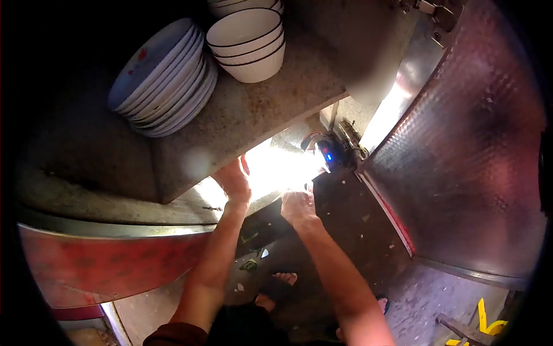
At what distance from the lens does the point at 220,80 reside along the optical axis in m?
0.29

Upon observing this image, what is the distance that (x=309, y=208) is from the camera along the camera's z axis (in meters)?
0.40

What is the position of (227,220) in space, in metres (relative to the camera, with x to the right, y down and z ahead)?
(-0.120, 0.105, 0.362)

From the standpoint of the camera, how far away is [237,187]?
1.222ft

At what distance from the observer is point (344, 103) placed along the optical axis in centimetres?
37.9

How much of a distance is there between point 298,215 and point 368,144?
8.86 inches

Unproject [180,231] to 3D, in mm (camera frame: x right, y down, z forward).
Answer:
(-175, 101, 251)

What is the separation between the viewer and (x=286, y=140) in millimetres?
549

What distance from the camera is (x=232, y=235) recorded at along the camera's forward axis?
34.5cm

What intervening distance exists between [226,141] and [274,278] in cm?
52.3

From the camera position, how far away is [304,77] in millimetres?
253

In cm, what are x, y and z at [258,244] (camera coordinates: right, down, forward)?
(-9.0, 27.1, 61.4)

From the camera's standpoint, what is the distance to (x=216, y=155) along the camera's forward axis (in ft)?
0.78

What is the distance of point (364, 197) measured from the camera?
0.60 metres

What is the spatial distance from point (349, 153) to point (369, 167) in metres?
0.07
